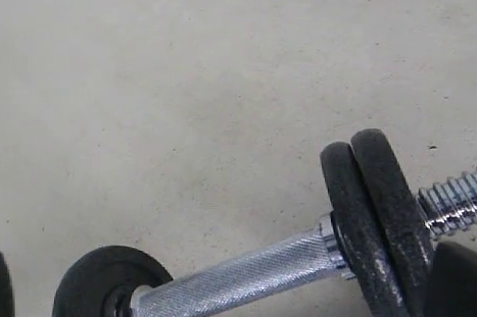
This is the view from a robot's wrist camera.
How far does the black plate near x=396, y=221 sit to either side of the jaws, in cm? right: 5.6
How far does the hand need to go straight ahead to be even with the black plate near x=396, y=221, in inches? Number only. 1.6
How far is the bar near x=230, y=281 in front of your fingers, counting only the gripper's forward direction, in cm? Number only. 7.7
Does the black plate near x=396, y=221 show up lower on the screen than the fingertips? no
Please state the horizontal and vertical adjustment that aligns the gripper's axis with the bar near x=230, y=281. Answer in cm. right: 0.5 and down: 5.3
